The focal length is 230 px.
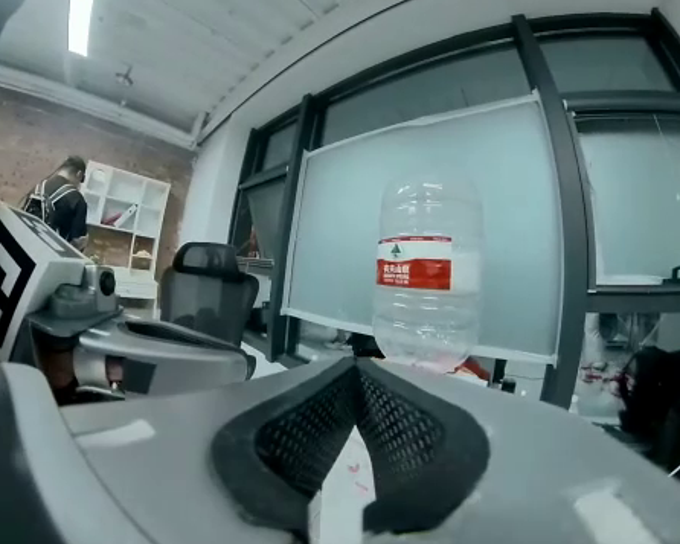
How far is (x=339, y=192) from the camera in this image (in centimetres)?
142.8

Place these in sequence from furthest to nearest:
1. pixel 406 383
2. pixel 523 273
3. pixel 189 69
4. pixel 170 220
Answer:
pixel 170 220 → pixel 189 69 → pixel 523 273 → pixel 406 383

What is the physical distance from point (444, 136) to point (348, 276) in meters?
0.940

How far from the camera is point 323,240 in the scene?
4.868 ft

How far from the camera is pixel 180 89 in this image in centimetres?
178.7

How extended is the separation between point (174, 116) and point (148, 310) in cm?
241.4

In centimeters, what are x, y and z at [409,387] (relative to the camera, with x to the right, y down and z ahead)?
(2.4, 4.2, 7.7)

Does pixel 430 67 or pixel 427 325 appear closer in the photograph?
pixel 427 325

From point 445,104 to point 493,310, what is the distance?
115.2 centimetres

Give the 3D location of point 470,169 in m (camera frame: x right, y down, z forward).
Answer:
(0.609, -0.471, 0.913)

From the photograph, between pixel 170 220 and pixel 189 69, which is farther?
pixel 170 220

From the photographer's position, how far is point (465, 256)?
39.1 cm

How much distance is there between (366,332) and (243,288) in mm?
685

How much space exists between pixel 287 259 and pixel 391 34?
168.8 centimetres

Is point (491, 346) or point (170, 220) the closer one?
point (491, 346)

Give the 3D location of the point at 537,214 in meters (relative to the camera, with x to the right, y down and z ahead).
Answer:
(0.808, -0.222, 0.734)

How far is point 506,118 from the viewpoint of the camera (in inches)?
31.01

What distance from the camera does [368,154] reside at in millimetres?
1298

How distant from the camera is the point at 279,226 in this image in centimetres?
164.6

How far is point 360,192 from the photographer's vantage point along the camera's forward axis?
1316 millimetres

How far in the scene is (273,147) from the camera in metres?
2.121

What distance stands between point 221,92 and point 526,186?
9.362ft

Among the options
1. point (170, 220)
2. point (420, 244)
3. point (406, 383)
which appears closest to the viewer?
point (406, 383)
